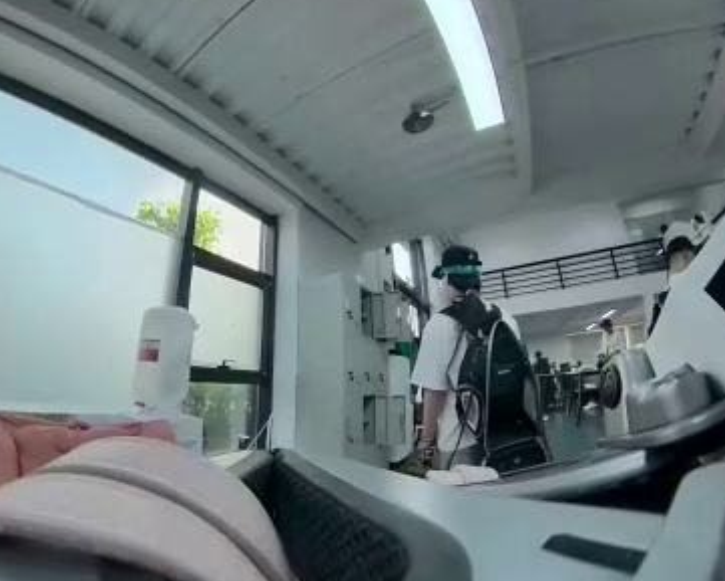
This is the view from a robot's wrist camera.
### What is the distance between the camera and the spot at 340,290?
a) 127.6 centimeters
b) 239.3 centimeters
b

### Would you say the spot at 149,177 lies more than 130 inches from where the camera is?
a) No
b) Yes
a

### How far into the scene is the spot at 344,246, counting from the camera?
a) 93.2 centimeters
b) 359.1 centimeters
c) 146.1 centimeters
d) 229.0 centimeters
b

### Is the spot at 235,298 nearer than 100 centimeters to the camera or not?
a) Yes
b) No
b

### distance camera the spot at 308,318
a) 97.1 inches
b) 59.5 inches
a

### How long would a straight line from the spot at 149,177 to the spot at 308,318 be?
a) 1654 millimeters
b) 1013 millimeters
a

